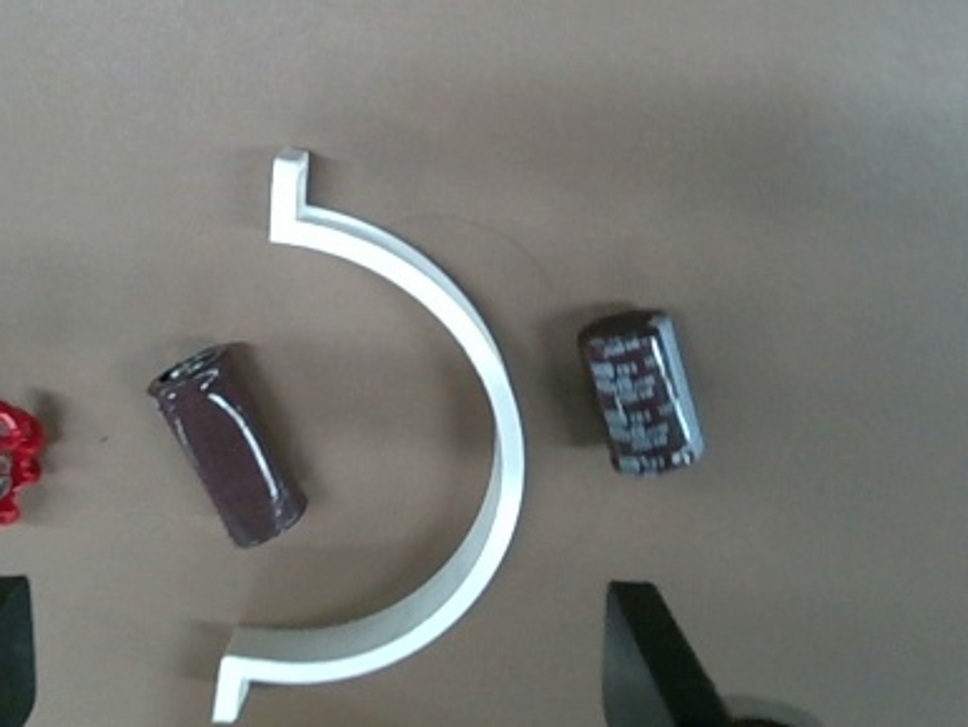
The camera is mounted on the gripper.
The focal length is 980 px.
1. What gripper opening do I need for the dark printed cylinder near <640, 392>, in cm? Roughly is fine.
roughly 3cm
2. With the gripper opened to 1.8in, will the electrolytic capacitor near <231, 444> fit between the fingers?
yes
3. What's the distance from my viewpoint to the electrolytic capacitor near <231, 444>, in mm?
Roughly 313mm from the viewpoint.
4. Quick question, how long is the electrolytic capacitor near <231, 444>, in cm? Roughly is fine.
I make the electrolytic capacitor near <231, 444> about 6cm.
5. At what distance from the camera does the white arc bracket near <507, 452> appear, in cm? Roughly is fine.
The camera is 31cm from the white arc bracket near <507, 452>.
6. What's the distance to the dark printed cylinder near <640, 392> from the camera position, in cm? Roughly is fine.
30cm or so.
